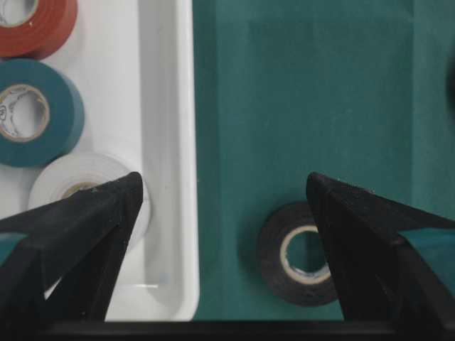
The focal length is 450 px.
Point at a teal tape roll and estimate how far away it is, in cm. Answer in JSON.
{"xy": [29, 82], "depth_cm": 29.7}
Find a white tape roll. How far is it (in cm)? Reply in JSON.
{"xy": [75, 172], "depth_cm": 29.7}
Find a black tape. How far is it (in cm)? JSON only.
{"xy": [291, 217], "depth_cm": 29.3}
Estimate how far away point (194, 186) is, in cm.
27.5
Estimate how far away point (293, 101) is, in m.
0.311
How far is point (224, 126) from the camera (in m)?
0.313
